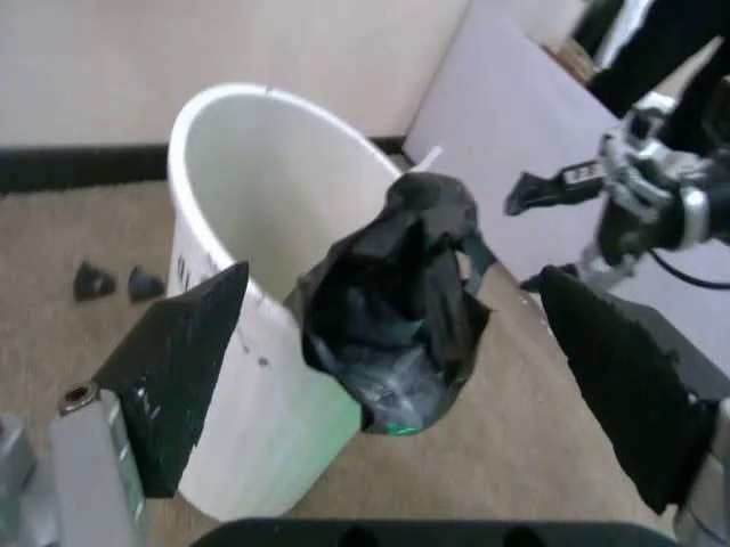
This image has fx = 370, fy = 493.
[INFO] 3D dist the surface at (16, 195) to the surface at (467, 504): 70 cm
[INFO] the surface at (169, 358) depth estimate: 8 cm
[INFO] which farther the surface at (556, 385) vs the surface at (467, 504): The surface at (556, 385)
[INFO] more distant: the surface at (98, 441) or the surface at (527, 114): The surface at (527, 114)
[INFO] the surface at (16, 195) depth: 46 cm
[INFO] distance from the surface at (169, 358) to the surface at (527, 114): 111 cm
